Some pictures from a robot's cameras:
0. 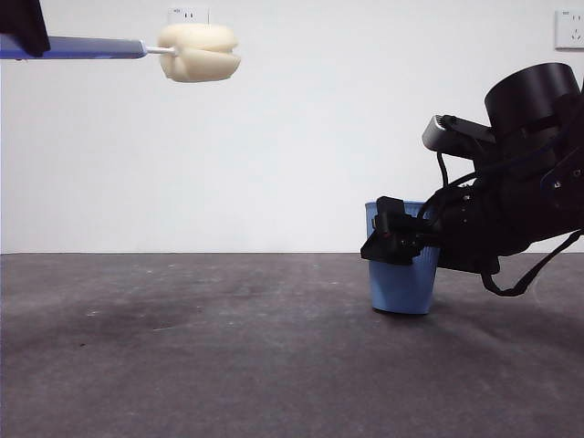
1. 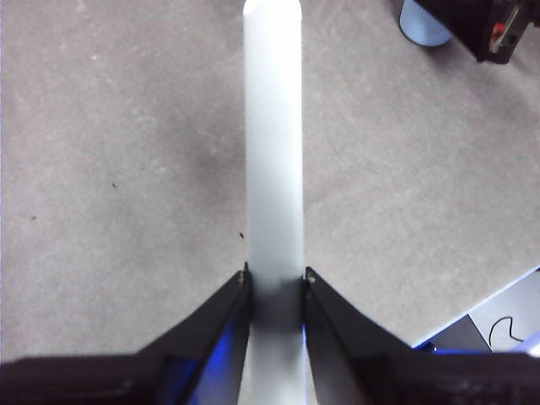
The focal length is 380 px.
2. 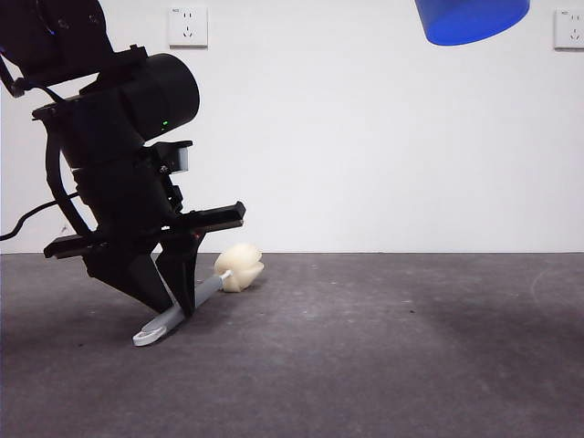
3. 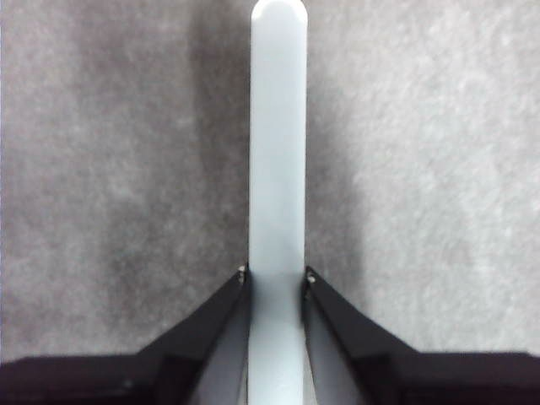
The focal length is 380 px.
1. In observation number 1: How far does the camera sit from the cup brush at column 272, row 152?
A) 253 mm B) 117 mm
B
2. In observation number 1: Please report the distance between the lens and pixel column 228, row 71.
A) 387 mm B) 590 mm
A
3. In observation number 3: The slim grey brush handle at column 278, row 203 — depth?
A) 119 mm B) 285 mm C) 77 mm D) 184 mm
A
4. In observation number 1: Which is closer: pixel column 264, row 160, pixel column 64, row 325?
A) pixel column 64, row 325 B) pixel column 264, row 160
B
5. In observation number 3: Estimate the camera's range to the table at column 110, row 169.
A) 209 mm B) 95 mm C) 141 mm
C
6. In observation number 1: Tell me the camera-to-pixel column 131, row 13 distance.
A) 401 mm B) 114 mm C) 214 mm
A
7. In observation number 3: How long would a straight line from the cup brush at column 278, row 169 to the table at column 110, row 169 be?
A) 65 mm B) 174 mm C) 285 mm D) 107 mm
A
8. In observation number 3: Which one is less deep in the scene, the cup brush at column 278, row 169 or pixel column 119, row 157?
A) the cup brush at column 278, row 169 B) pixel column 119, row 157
A
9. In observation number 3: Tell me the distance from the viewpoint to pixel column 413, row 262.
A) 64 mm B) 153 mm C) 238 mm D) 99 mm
B
